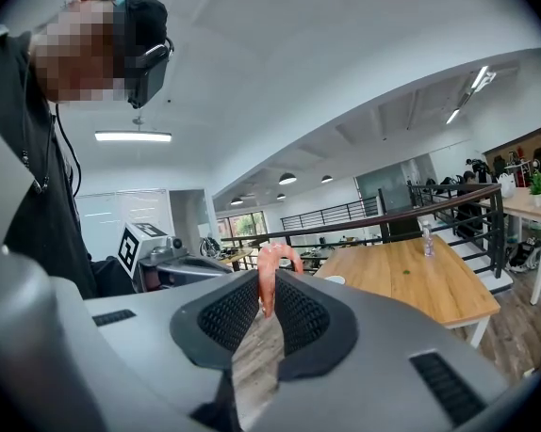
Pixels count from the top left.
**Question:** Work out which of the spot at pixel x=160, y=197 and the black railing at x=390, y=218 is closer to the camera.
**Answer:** Out of the spot at pixel x=160, y=197 and the black railing at x=390, y=218, closest to the camera is the black railing at x=390, y=218.

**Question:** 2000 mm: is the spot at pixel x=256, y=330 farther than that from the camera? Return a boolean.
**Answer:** False

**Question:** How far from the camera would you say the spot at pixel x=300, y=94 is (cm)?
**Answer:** Looking through the camera, the spot at pixel x=300, y=94 is about 138.8 cm away.

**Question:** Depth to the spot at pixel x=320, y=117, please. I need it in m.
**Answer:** The spot at pixel x=320, y=117 sits 1.276 m from the camera.

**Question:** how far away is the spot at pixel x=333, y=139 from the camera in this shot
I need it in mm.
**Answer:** From the viewpoint of this photo, the spot at pixel x=333, y=139 is 4468 mm away.

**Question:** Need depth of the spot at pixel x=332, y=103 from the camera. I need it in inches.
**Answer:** In this image, the depth of the spot at pixel x=332, y=103 is roughly 45.6 in.

